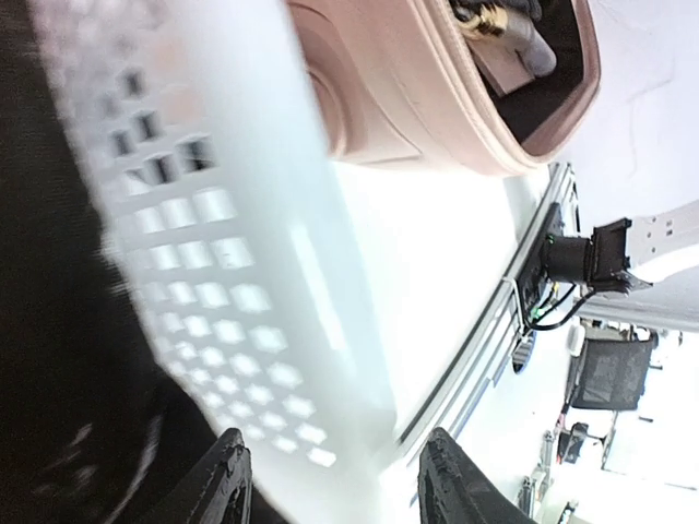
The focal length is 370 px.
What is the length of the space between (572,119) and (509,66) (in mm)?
101

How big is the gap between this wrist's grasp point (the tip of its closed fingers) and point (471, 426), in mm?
317

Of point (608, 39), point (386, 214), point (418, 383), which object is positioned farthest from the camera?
point (608, 39)

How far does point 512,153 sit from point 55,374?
0.179 meters

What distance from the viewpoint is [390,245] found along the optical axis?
248mm

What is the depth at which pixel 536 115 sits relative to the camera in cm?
19.6

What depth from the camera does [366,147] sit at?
133 mm

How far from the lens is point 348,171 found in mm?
216

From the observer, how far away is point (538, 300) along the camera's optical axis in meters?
0.422

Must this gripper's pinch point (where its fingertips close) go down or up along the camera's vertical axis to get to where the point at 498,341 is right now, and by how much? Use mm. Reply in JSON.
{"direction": "down", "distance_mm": 38}

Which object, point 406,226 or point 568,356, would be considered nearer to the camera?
point 406,226

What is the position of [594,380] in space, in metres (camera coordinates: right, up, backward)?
(1.313, -0.640, -1.547)

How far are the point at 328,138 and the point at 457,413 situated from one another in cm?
28.9

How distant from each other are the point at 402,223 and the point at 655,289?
608 millimetres

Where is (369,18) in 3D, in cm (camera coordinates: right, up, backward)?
(0.7, 6.1, -8.2)

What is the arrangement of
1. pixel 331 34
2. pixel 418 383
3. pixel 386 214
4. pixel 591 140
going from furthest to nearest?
pixel 591 140, pixel 418 383, pixel 386 214, pixel 331 34

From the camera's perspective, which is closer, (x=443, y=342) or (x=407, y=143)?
(x=407, y=143)

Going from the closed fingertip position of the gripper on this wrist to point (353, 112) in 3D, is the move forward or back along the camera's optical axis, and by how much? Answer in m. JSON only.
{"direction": "forward", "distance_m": 0.030}

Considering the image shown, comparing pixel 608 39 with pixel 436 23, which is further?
pixel 608 39

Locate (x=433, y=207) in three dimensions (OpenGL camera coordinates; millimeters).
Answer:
(71, 38, -281)

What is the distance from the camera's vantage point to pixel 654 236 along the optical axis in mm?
295

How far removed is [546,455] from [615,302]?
14.33 inches

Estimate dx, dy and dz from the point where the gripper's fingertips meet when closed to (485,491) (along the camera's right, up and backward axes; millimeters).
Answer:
(30, 5, 32)

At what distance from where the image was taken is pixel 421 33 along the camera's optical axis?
0.077 meters

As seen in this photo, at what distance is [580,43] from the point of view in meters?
0.310

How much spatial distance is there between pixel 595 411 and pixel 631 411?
217 mm

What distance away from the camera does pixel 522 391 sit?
46.2 centimetres
